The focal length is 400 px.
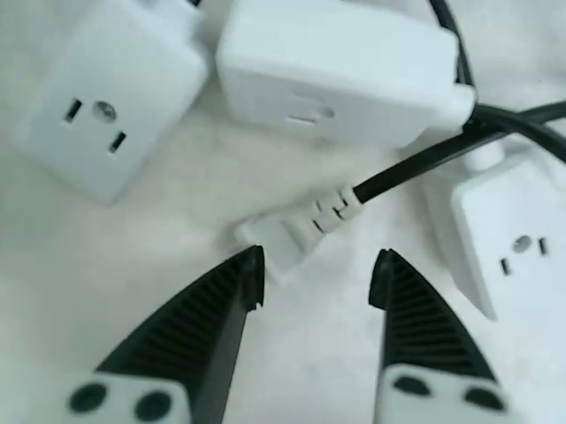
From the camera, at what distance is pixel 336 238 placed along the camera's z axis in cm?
13.6

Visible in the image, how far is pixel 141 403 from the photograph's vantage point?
0.07m

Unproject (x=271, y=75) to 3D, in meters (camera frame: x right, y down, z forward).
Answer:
(-0.004, -0.029, 0.083)

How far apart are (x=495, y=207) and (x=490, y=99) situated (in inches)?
1.35

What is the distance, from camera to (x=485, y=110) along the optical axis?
94 mm

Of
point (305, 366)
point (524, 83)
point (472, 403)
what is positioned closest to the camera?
point (472, 403)

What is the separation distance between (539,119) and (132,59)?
0.10m

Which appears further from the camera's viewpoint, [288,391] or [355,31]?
[288,391]

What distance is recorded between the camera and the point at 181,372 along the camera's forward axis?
82mm

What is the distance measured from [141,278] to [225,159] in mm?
56

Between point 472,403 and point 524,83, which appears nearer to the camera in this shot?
point 472,403

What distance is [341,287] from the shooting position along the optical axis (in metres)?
0.14

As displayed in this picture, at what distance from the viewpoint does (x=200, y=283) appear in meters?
0.11

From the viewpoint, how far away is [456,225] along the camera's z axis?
10.8 centimetres

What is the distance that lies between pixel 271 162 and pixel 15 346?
0.426ft

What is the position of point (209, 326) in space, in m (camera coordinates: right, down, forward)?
(-0.019, 0.027, 0.095)

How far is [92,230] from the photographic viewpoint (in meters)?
0.14

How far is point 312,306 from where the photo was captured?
149 mm

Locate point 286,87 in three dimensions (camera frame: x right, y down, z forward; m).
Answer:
(-0.001, -0.027, 0.086)

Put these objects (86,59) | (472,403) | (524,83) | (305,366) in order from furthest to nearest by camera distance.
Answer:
(305,366) → (524,83) → (86,59) → (472,403)

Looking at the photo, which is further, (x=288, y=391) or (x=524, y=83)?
(x=288, y=391)

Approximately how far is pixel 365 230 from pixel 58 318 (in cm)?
12.0

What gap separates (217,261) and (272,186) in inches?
1.37
